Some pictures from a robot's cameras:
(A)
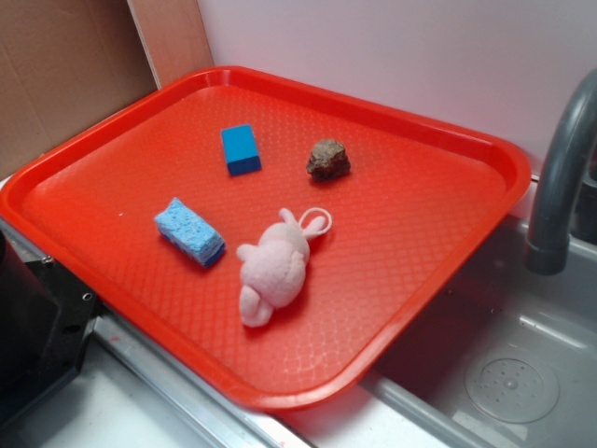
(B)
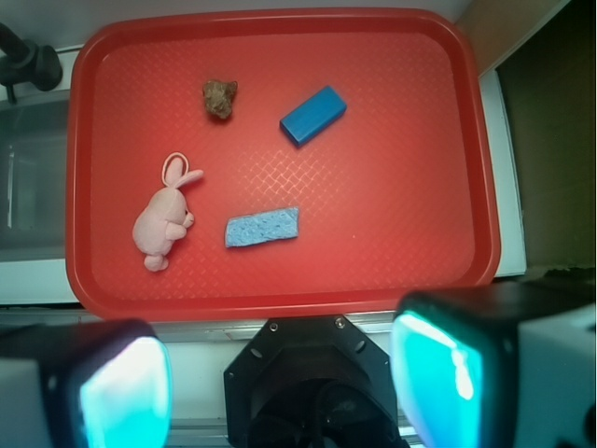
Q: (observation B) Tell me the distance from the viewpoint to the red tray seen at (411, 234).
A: 293 millimeters.
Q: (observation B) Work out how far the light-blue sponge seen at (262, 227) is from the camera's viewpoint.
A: 270 millimeters.
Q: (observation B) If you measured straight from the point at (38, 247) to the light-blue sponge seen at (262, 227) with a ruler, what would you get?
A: 228 millimeters.
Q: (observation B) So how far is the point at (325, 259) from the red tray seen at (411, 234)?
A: 87 millimeters.
